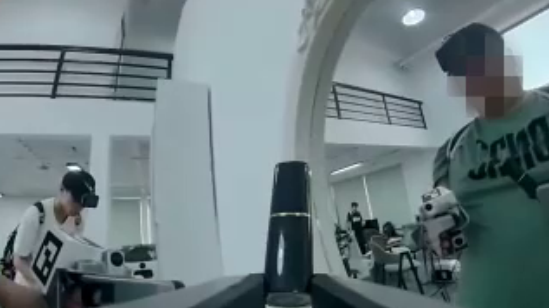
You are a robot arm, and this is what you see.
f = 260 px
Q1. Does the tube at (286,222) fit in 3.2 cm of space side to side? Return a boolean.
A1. true

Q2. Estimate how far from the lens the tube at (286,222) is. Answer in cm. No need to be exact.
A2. Around 12 cm.

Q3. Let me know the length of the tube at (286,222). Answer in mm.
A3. It measures roughly 66 mm.

